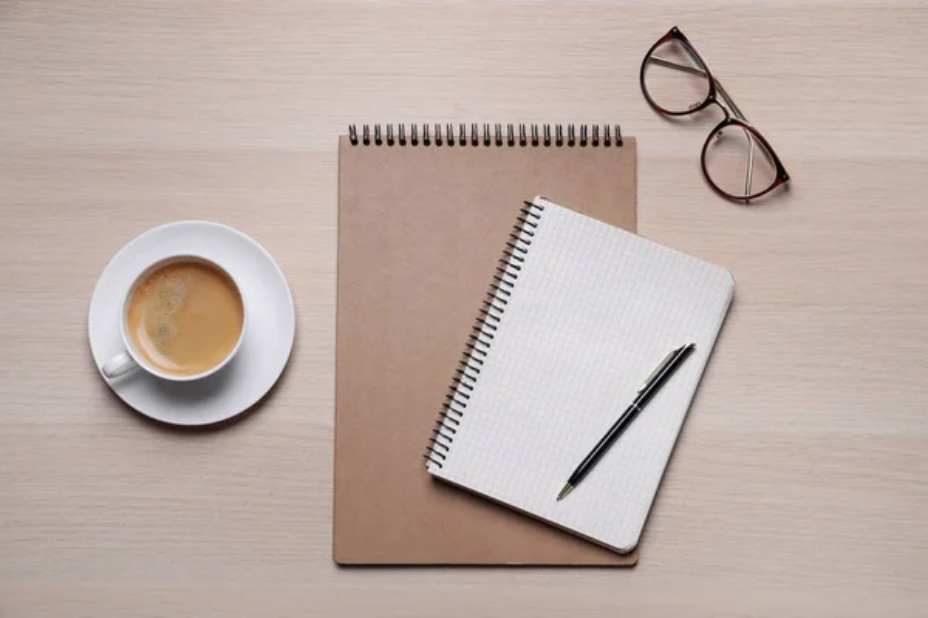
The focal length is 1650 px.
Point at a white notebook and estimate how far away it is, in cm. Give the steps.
Pixel: (576, 371)
Endpoints: (526, 513), (628, 235)
Size in the image = sqrt((628 - 526)^2 + (513 - 235)^2) = 296 px
Actual size: about 20.5 cm
Distance from the camera = focal length * actual size / size in the image = 1650 * 20.5 / 296 = 114.3 cm
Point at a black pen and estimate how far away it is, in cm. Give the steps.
Pixel: (628, 414)
Endpoints: (559, 499), (689, 343)
Size in the image = sqrt((689 - 559)^2 + (499 - 343)^2) = 203 px
Actual size: about 14.0 cm
Distance from the camera = focal length * actual size / size in the image = 1650 * 14.0 / 203 = 113.8 cm
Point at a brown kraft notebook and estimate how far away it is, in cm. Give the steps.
Pixel: (429, 323)
Endpoints: (401, 561), (472, 125)
Size in the image = sqrt((472 - 401)^2 + (561 - 125)^2) = 442 px
Actual size: about 30.7 cm
Distance from the camera = focal length * actual size / size in the image = 1650 * 30.7 / 442 = 114.6 cm
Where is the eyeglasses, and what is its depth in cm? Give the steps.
Pixel: (729, 138)
Endpoints: (655, 44), (766, 193)
Size in the image = sqrt((766 - 655)^2 + (193 - 44)^2) = 186 px
Actual size: about 13.2 cm
Distance from the camera = focal length * actual size / size in the image = 1650 * 13.2 / 186 = 117.1 cm
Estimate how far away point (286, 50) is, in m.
1.165
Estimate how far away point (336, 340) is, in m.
1.142
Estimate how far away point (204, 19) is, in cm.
116.6
